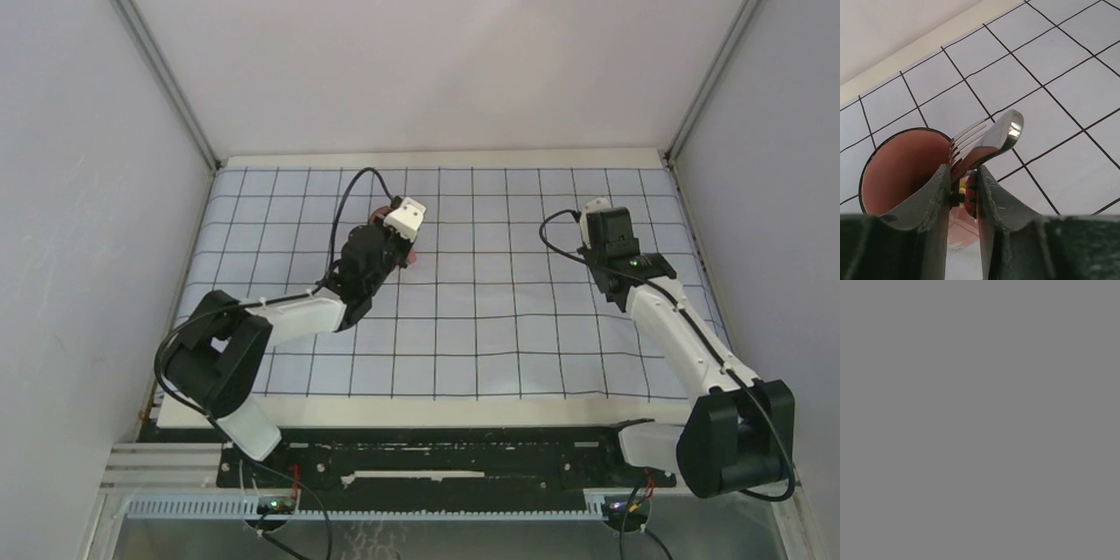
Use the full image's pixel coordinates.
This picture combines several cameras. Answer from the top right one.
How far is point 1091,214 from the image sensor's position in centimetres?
25.6

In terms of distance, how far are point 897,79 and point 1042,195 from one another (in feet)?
0.967

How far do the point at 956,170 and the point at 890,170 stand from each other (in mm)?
108

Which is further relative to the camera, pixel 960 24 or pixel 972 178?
pixel 960 24

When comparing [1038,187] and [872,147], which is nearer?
[1038,187]

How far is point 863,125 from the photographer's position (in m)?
0.383

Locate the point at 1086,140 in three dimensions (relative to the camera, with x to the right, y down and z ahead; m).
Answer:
(0.121, 0.000, 0.293)

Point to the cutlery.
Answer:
(987, 141)

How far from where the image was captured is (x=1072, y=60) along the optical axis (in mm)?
351

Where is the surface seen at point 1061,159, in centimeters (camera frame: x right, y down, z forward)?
(9.2, 2.2, 29.0)

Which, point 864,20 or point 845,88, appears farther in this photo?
point 845,88

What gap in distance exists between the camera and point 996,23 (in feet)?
1.383

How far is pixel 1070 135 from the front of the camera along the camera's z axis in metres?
0.301

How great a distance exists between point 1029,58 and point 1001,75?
0.049 meters

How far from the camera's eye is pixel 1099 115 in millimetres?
305

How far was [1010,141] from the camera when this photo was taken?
9.9 cm

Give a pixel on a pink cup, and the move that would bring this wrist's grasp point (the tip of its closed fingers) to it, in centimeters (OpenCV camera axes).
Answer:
(899, 171), offset (-6.4, 1.1, 7.8)

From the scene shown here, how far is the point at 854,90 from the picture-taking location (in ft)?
1.393

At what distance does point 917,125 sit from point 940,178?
256 millimetres
